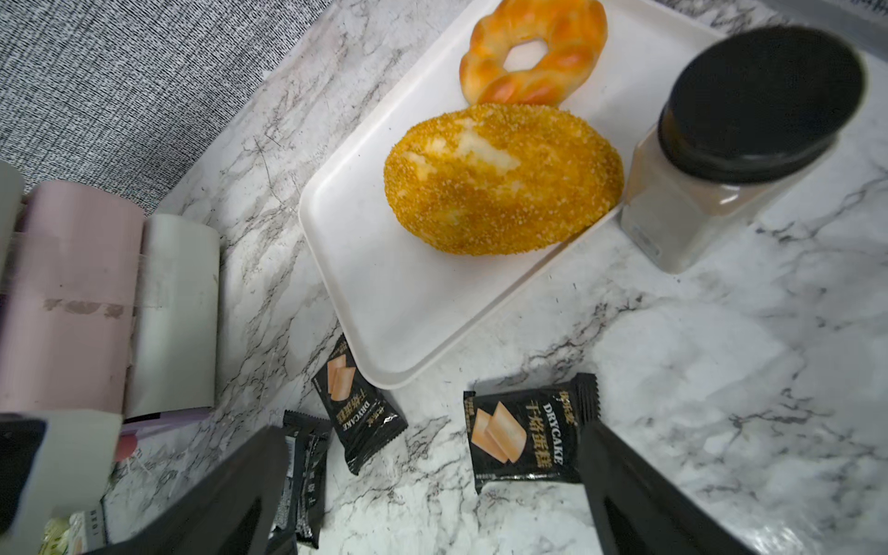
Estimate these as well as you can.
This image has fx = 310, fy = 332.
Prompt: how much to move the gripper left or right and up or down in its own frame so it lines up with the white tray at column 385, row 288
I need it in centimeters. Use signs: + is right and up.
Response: -4.1, -4.3

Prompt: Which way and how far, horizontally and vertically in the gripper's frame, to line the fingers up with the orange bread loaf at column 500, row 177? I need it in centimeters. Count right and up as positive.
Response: 3.8, 5.2

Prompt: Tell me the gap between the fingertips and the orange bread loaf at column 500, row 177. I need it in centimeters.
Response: 13.6

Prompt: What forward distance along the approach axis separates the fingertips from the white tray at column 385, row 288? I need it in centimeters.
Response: 16.5

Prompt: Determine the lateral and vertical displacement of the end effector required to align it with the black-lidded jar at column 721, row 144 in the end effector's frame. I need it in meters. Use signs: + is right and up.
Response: 0.085, 0.077

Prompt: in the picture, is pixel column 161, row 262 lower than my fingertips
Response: No

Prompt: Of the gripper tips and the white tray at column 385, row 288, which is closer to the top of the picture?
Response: The white tray at column 385, row 288

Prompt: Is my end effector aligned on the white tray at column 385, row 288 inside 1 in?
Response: No

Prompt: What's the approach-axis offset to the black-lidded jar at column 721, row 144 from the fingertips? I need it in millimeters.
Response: 35

